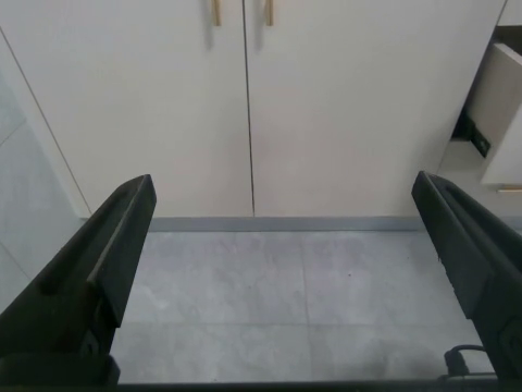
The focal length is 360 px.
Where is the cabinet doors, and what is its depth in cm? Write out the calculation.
Location: (348, 98)
Opposite edges: (249, 108), (459, 108)
Size in pixels = 459 - 249 = 210 px
Physical size ≈ 41.2 cm
Distance from the camera = focal length · physical size / size in pixels = 360 · 41.2 / 210 = 70.6 cm
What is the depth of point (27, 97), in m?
0.69
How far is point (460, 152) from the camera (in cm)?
76.9
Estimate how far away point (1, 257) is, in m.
0.66
